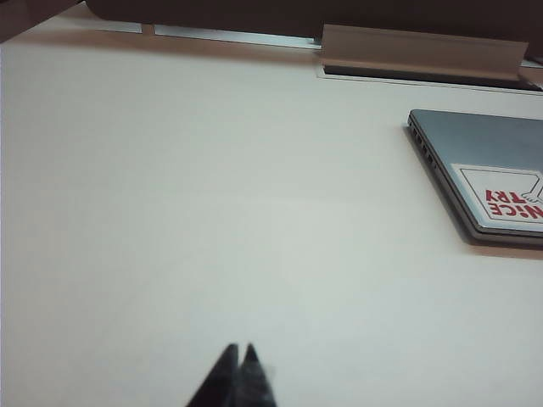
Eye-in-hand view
At which pixel can you see a closed silver laptop, and how far away, in centimetres?
Answer: x=484, y=156, 39.9 cm
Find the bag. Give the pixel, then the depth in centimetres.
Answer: I don't see the bag anywhere in the frame.
